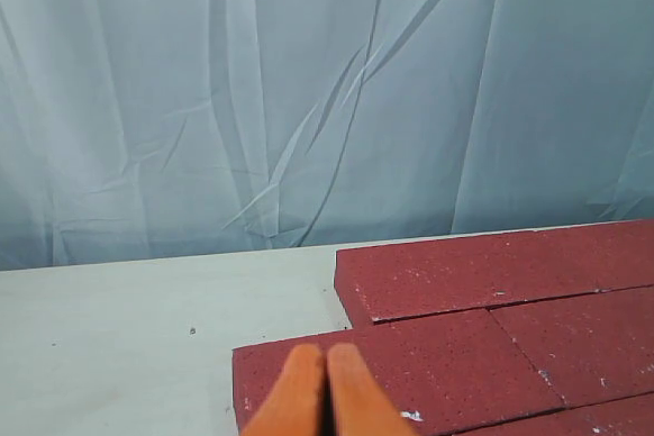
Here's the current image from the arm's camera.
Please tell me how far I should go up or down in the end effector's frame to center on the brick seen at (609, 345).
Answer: You'd move 18.1 cm down.
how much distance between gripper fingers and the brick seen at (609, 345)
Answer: Around 44.0 cm, I'd say.
